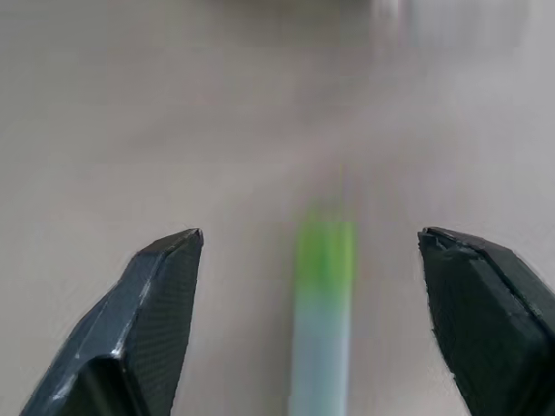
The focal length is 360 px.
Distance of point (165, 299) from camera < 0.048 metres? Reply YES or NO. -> NO.
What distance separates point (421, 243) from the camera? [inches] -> 4 inches or so.
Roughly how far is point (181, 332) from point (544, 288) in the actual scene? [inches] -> roughly 3 inches
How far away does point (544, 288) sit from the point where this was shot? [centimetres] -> About 6 centimetres from the camera.
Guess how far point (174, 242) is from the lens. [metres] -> Estimated at 0.09 metres.
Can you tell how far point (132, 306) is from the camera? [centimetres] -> Close to 6 centimetres.
